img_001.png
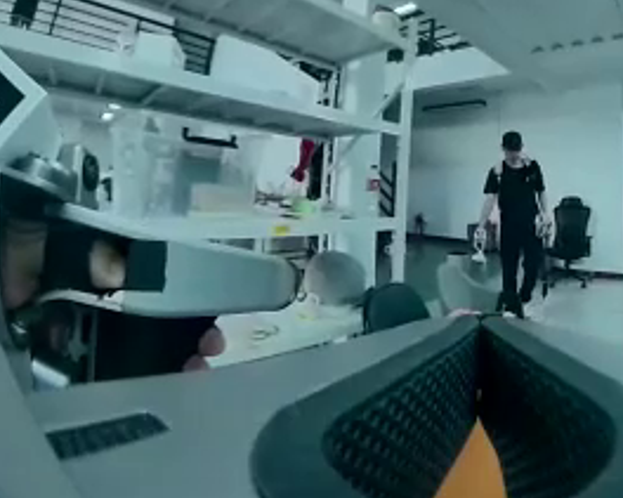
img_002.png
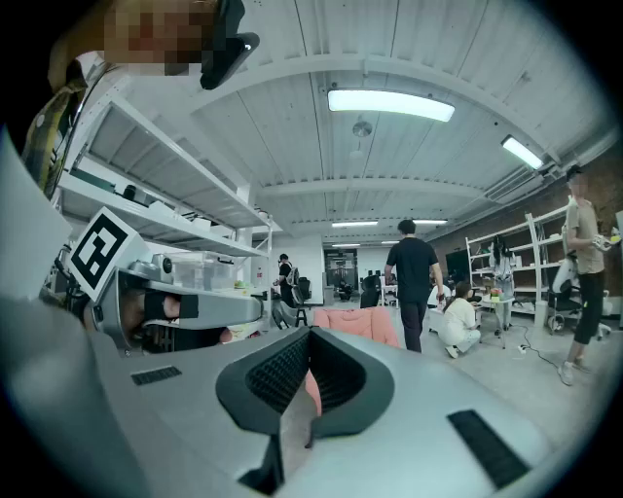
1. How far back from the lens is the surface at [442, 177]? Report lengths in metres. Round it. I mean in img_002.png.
2.1 m
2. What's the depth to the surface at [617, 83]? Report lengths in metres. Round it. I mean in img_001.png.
2.9 m
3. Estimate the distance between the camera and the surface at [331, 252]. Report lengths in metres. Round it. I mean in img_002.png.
5.8 m
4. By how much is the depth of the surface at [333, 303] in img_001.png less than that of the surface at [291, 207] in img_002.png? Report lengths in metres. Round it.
1.9 m
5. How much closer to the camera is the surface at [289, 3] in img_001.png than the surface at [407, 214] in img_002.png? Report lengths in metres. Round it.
2.7 m
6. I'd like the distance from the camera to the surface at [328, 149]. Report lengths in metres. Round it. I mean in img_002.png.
1.8 m
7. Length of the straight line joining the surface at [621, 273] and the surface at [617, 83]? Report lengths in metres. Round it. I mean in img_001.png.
2.6 m
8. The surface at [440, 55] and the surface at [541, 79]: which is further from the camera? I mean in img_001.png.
The surface at [440, 55]
